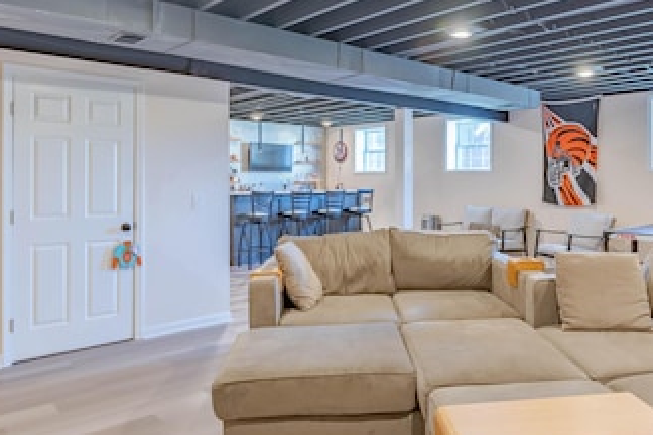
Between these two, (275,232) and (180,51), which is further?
(275,232)

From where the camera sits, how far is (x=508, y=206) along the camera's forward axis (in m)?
7.90

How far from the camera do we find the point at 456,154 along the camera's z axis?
28.8 ft

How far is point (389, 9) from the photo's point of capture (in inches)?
144

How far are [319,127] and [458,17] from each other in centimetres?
834

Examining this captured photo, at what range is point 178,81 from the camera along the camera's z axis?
460 centimetres

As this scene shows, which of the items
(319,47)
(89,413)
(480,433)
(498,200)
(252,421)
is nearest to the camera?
(480,433)

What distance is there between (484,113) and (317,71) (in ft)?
11.7

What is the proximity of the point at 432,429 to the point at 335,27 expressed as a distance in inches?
127

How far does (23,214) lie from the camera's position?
404 cm

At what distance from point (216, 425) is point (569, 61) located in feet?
14.9

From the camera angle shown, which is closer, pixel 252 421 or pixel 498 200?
pixel 252 421

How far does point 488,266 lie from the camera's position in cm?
369

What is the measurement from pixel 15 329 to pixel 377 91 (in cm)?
395

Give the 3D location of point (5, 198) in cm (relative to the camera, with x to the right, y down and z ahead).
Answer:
(-213, -15, 395)

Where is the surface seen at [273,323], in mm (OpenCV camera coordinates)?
(-273, 583, 3136)

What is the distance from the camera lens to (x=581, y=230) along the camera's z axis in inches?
266

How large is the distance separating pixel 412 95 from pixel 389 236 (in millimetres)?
2946

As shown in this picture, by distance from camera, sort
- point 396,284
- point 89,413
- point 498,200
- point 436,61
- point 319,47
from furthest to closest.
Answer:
1. point 498,200
2. point 436,61
3. point 319,47
4. point 396,284
5. point 89,413

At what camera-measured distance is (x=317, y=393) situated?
2.32 m

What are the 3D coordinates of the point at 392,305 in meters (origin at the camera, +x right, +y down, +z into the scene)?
(0.44, 0.54, 3.42)

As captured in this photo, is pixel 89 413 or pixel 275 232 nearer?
pixel 89 413

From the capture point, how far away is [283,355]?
248 cm
